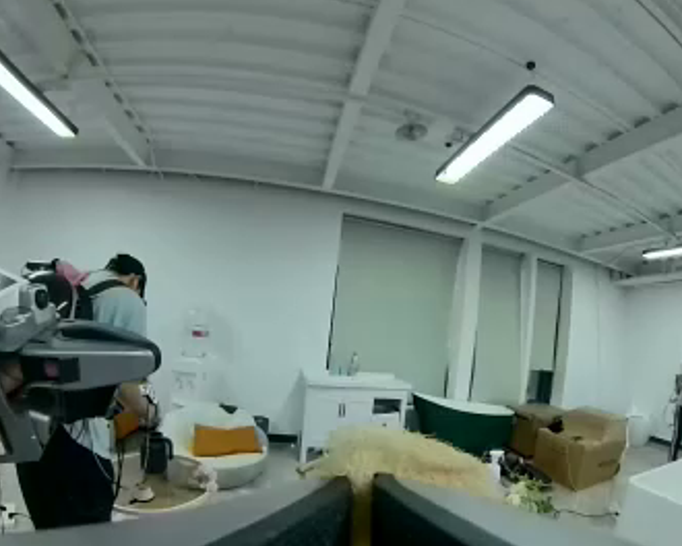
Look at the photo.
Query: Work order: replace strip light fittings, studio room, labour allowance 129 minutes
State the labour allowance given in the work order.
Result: 129 minutes
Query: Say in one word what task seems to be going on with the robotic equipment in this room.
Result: Testing
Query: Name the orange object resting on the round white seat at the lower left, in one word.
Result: Cushion
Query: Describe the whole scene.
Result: This is a wide-angle view of a white room with a metal-beamed ceiling, long strip lights and tall windows covered by blinds. A person in a dark cap stands on the left behind some grey equipment, near a round white seat and a water dispenser. A white cabinet, a dark green bathtub and brown cardboard boxes sit along the far side, with a fluffy pale yellow item in front.
Query: what is distance of pixel 218,114 to the camera
Result: That's 8.1 ft.
Query: depth of the green bathtub at 463,416
Result: I'd say 8.7 ft.
Query: I want to know how far pixel 556,489 is from the green bathtub at 463,416.
Result: Somewhere around 3.7 ft.
